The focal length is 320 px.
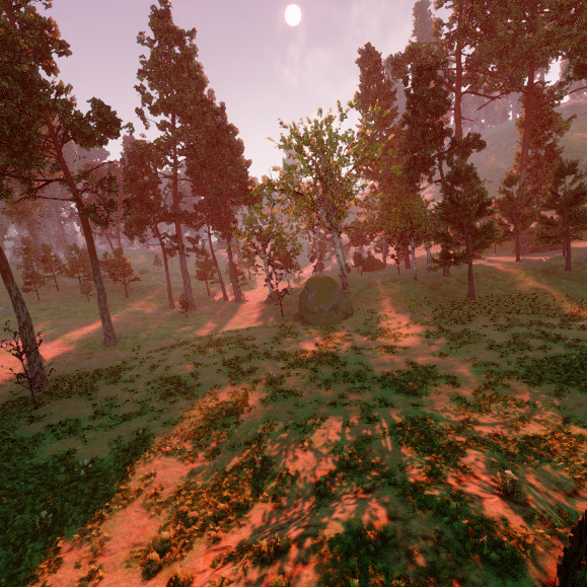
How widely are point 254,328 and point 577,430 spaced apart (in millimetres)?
28940

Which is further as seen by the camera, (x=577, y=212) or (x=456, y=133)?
(x=456, y=133)

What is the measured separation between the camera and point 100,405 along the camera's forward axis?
2196cm

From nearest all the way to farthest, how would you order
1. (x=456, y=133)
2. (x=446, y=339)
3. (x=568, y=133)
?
(x=446, y=339)
(x=456, y=133)
(x=568, y=133)

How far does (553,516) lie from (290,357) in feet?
61.9

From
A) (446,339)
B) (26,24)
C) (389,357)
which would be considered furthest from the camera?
(26,24)

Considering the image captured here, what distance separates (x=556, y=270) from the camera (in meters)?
35.5

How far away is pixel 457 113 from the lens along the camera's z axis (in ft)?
167

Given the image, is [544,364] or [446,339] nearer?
[544,364]

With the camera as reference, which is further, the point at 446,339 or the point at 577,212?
the point at 577,212

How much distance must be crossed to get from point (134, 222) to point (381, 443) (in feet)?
146

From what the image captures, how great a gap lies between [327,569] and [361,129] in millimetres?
42557

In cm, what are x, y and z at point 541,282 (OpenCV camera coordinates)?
(2650, -117, 3444)

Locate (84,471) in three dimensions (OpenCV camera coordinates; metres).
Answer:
(-9.57, 8.18, 14.81)

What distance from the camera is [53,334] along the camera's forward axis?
41.2m

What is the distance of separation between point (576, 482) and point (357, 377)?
12.2 meters

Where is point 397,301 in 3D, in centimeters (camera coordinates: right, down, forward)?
(1225, 98, 3796)

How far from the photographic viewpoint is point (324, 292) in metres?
39.0

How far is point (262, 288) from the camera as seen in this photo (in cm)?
6563

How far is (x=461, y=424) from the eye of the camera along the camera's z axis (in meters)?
15.3

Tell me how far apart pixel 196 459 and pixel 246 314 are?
31.9 metres

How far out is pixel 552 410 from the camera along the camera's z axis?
15.5m

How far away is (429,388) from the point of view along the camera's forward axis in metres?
19.4
